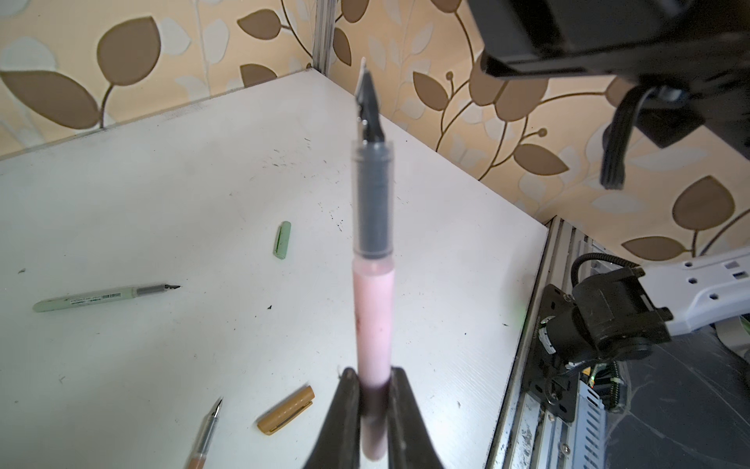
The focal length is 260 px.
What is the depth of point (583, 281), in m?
0.342
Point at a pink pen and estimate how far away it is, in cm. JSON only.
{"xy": [373, 152], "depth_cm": 6.6}
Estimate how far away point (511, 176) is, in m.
0.618
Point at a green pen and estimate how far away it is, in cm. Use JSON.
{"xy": [129, 292], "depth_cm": 28.9}
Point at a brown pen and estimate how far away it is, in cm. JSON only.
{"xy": [207, 432], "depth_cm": 24.5}
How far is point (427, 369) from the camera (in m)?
0.332
